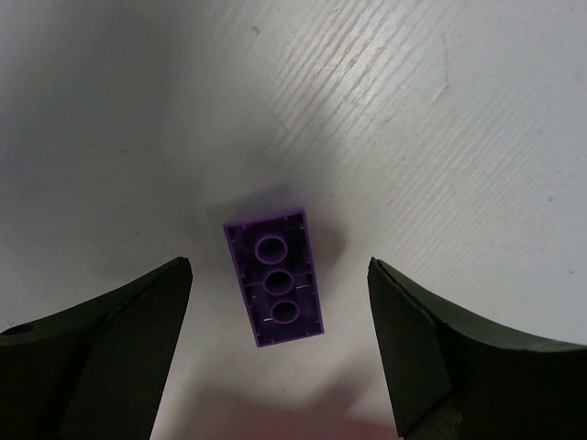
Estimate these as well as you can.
distance camera the purple lego @ (x=270, y=245)
[cm] Leave out the unit. -> 14.4
To get my fingers lined up with the purple lego @ (x=270, y=245), which way and how far do I move sideways (cm)? Leave out the unit. Positive means right. -> -0.3
